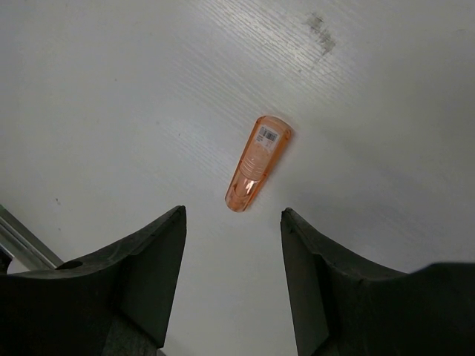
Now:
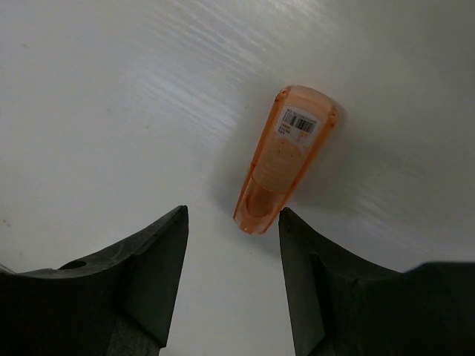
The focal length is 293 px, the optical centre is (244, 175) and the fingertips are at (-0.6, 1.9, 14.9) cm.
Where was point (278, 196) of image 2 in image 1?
[255, 182]
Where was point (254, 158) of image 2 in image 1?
[241, 157]
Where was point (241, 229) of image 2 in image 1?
[229, 207]
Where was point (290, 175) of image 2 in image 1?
[262, 168]
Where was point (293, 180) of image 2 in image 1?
[264, 171]
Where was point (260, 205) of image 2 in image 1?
[244, 189]
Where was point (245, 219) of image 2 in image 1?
[232, 200]
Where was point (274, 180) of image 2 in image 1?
[253, 171]
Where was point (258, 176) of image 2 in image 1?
[243, 168]
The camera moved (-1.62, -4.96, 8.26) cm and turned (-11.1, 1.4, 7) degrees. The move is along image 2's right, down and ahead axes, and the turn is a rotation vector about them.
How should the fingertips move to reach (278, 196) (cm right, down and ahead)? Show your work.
Same point in image 1: (255, 182)
Lens distortion: small
With the camera's turn undone = (255, 182) rotated by (11.1, -1.4, -7) degrees = (245, 124)
Shift in y = 124 - 196 = -72 px
Pixels from centre = 124 - 175 = -51 px
Depth = (focal length * move down - pixels from centre * move ahead) / shift = (293 * (-4.96) - (-51) * 8.26) / (-72) = (-1453.28 - (-421.26)) / (-72) = -1032.02 / (-72) = 14.3 cm
Right of the camera = (x - centre x) * depth / focal length = (278 - 244) * 14.3 / 293 = 1.7 cm
Down from the camera = (y - centre y) * depth / focal length = (196 - 175) * 14.3 / 293 = 1.0 cm
Offset = (right, down, depth) - fingertips = (1.7, 1.0, 14.3) - (-0.6, 1.9, 14.9) = (2.3, -0.9, -0.6) cm
Is that point where the fingertips would close? maybe
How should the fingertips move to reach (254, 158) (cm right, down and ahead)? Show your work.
Same point in image 1: (241, 157)
Lens distortion: small
With the camera's turn undone = (241, 157) rotated by (11.1, -1.4, -7) degrees = (228, 100)
Shift in y = 100 - 158 = -58 px
Pixels from centre = 100 - 175 = -75 px
Depth = (focal length * move down - pixels from centre * move ahead) / shift = (293 * (-4.96) - (-75) * 8.26) / (-58) = (-1453.28 - (-619.5)) / (-58) = -833.78 / (-58) = 14.4 cm
Right of the camera = (x - centre x) * depth / focal length = (254 - 244) * 14.4 / 293 = 0.5 cm
Down from the camera = (y - centre y) * depth / focal length = (158 - 175) * 14.4 / 293 = -0.8 cm
Offset = (right, down, depth) - fingertips = (0.5, -0.8, 14.4) - (-0.6, 1.9, 14.9) = (1.1, -2.7, -0.5) cm
Is that point where the fingertips would close? no
